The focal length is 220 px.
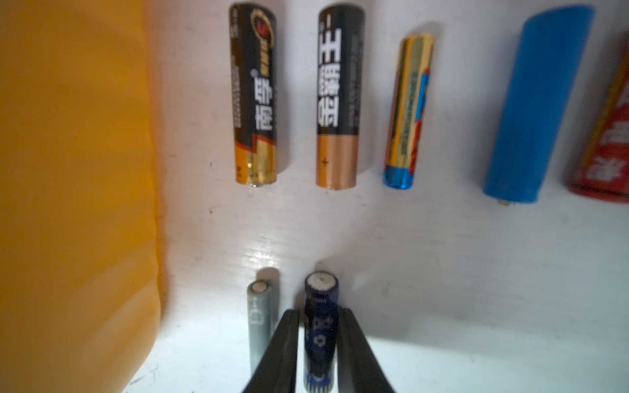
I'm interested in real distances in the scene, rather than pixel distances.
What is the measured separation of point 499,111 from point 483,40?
2.1 cm

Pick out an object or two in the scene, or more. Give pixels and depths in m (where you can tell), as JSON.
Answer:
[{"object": "dark blue battery", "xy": [320, 295], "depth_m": 0.080}, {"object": "grey battery", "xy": [260, 316], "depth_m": 0.088}, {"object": "box", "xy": [68, 170]}]

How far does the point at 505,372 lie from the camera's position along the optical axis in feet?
0.31

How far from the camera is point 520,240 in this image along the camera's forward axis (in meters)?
0.08

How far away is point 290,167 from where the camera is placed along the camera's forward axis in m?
0.08

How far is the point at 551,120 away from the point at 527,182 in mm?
16

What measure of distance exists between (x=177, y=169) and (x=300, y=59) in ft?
0.20

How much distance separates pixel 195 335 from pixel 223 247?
47 millimetres

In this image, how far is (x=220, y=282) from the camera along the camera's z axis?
0.10 meters

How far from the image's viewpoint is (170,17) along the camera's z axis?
72 mm

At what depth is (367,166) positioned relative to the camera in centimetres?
7.9

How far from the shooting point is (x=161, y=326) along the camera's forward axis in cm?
10.5

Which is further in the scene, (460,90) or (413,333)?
(413,333)

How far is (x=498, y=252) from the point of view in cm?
8.2

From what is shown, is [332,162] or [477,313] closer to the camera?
[332,162]

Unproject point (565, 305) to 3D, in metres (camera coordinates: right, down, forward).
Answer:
(0.097, 0.039, 0.084)

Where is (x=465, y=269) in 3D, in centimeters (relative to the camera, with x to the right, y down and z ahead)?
(5.9, 2.6, 8.5)
